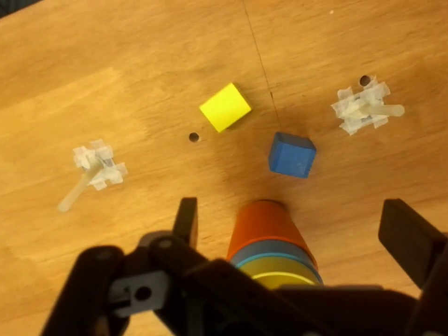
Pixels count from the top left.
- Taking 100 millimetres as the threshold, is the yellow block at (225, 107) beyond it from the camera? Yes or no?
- yes
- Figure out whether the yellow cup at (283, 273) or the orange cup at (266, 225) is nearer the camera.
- The yellow cup is closest.
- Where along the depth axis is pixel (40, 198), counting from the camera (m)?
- Roughly 0.357 metres.
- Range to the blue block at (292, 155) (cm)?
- Around 29.7 centimetres.
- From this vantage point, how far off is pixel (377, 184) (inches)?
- Somewhere near 13.3 inches.
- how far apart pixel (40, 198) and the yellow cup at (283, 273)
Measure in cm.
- Roughly 27.0 centimetres.
